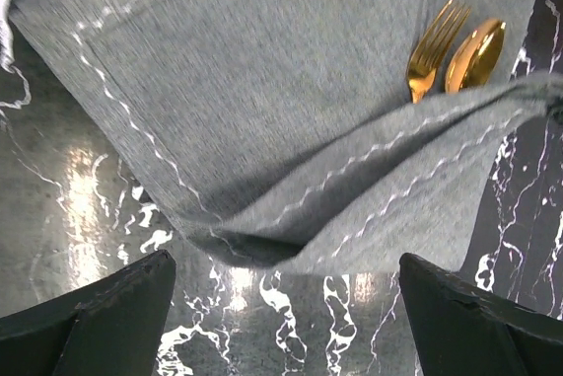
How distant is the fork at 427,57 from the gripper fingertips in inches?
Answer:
9.1 in
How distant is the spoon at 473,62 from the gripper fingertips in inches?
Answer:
9.5 in
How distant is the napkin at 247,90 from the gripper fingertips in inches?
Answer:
6.0 in
